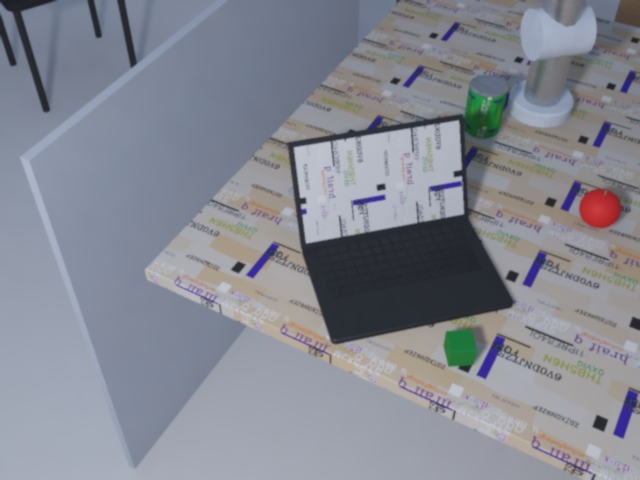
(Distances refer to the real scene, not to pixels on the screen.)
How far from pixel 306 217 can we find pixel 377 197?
5.08 inches

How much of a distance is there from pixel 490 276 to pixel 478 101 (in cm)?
39.1

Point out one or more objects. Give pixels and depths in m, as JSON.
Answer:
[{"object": "laptop", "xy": [391, 229], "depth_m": 1.420}, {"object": "cube", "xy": [460, 348], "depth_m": 1.213}]

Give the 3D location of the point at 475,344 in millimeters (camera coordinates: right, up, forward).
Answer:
(236, -159, 1218)

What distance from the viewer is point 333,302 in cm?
131.1

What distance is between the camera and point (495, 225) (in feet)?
4.760

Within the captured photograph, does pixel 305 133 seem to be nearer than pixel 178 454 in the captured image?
Yes

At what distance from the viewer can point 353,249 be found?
4.568ft

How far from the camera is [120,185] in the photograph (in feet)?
5.144

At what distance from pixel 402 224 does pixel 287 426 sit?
93.1cm

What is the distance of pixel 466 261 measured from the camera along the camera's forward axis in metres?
1.372

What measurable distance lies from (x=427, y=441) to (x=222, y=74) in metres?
1.086

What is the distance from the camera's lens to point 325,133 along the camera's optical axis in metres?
1.635

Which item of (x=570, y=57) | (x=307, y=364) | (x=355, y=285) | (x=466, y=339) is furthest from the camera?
(x=307, y=364)

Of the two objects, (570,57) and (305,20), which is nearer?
(570,57)

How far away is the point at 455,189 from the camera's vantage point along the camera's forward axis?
142.3 cm

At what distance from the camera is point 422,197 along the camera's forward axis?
1.413 metres

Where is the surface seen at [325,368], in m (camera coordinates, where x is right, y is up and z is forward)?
(0.016, -0.365, 2.281)
